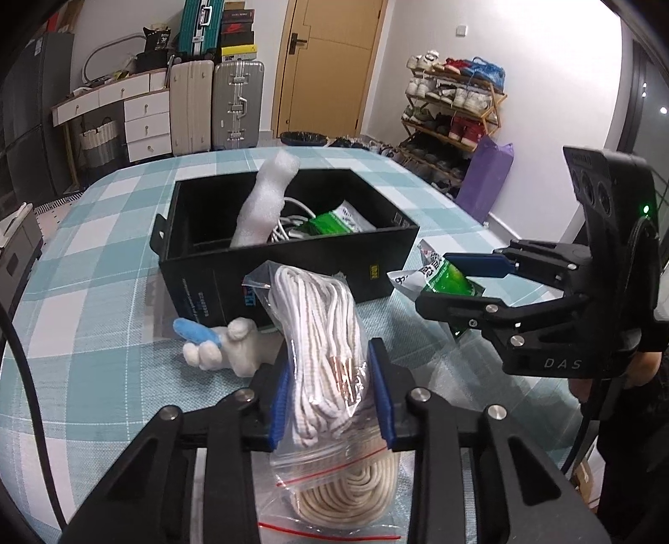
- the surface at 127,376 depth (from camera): 127 millimetres
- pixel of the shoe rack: 453,108
